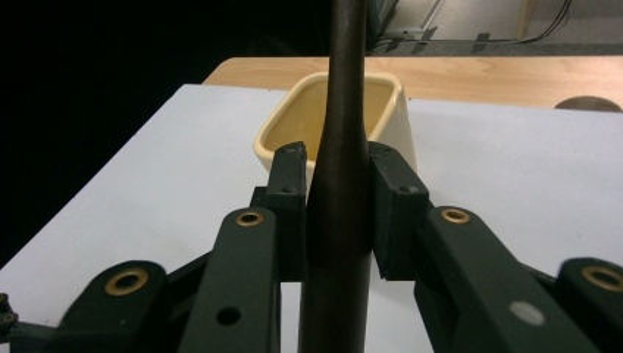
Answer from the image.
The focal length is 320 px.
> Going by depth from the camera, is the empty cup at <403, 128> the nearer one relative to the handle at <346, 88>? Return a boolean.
false
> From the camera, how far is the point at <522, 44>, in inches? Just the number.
51.2
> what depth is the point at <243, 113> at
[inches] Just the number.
17.0
